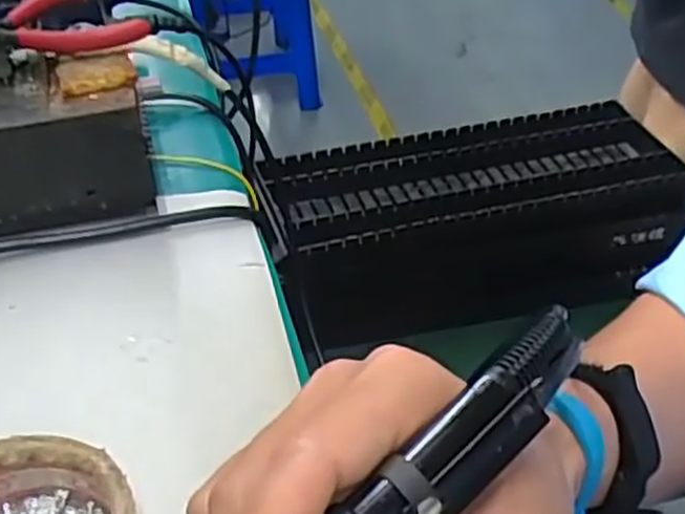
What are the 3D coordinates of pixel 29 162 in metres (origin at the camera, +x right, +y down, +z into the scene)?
(-0.162, -0.049, 0.417)

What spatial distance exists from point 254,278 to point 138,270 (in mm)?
62

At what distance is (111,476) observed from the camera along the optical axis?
0.973ft

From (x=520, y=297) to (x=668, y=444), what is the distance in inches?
16.48

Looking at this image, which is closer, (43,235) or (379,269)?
(43,235)

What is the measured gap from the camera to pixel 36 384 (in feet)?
1.239

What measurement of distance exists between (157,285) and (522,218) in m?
0.412

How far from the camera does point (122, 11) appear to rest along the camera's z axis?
0.620 metres

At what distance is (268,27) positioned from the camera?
1.831 metres

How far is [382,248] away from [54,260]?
0.334 m

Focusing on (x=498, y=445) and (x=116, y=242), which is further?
(x=116, y=242)

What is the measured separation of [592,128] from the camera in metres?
0.845

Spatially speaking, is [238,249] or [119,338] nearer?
[119,338]

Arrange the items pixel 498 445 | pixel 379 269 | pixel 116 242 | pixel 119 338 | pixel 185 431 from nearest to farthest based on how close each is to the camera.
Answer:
1. pixel 498 445
2. pixel 185 431
3. pixel 119 338
4. pixel 116 242
5. pixel 379 269

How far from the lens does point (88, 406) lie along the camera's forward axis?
14.49 inches

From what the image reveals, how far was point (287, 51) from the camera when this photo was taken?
1846 mm

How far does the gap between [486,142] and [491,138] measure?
1.4 centimetres

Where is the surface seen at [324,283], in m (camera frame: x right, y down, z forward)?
(-0.016, 0.023, 0.707)

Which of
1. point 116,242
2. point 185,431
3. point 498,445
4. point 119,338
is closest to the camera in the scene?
point 498,445

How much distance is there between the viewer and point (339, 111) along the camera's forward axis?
185.3 cm

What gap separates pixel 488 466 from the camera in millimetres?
216

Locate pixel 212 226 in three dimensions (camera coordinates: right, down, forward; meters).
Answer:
(-0.074, -0.018, 0.459)

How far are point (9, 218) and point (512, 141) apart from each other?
525 millimetres
